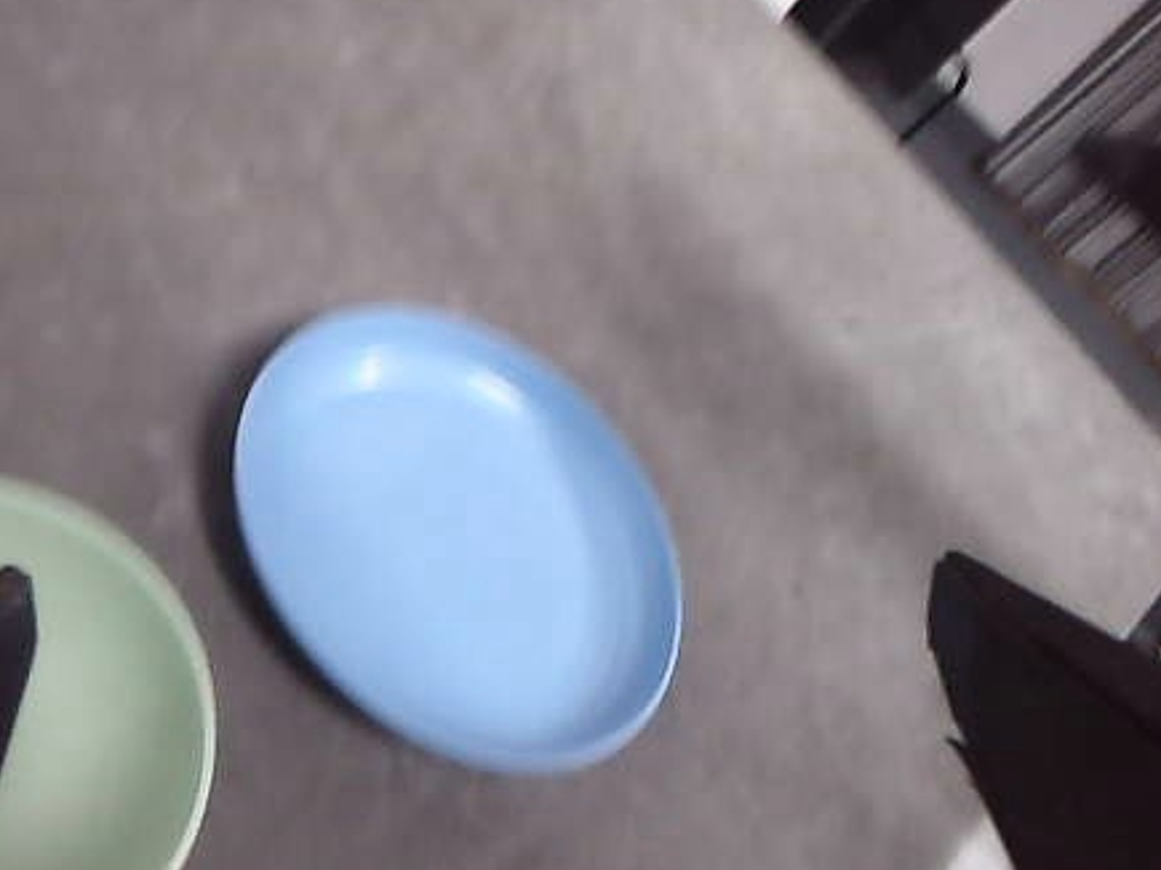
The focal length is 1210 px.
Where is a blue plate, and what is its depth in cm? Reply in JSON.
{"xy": [457, 535], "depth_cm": 49.4}
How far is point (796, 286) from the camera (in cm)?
79.1
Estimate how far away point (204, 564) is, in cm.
42.6
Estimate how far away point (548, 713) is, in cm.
45.4
